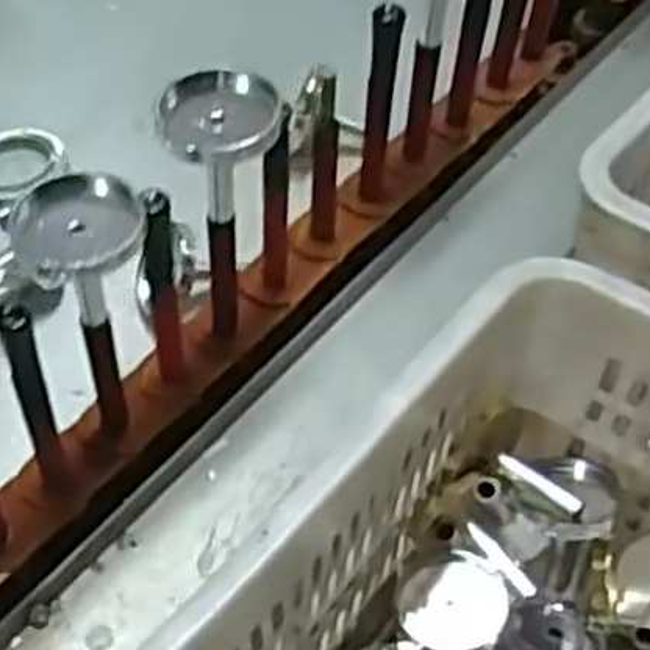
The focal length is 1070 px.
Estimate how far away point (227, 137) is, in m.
0.557
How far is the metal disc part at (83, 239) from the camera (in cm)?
54.5
